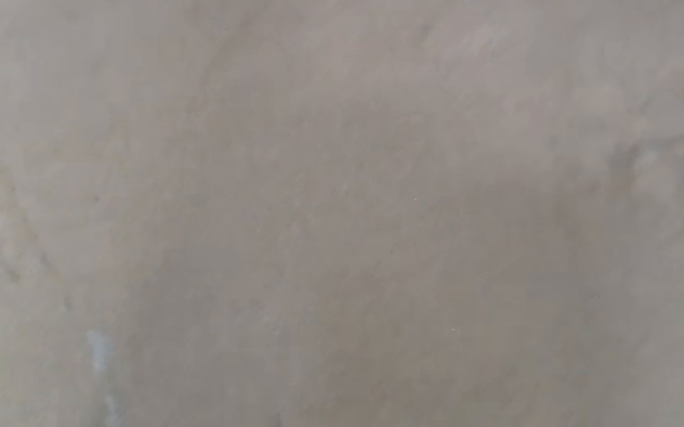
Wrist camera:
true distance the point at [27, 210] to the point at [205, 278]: 37 millimeters
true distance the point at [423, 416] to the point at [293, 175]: 46 millimeters
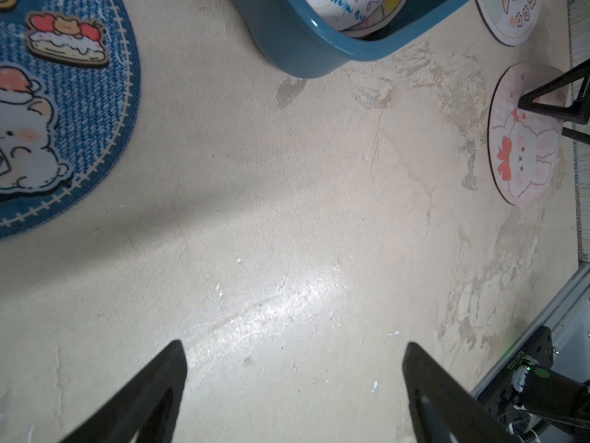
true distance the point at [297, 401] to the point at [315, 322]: 59 millimeters
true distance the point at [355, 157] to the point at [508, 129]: 251 millimeters
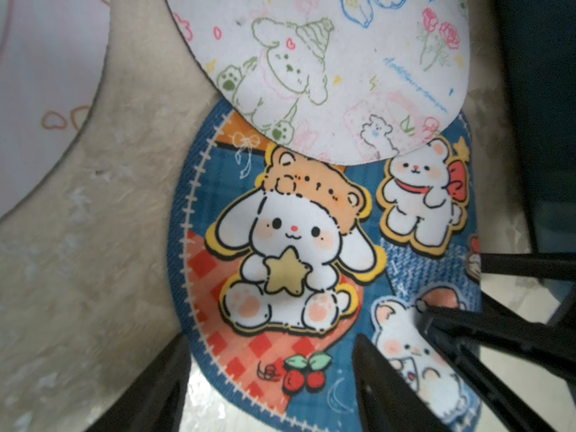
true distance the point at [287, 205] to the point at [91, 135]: 67 millimeters
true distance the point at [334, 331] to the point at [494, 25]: 199 millimeters
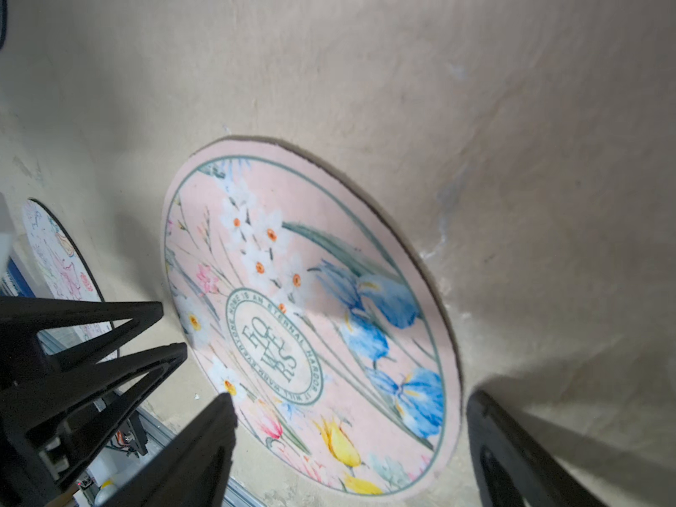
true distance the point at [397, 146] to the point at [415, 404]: 89 millimeters
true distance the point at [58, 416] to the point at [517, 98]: 232 millimeters
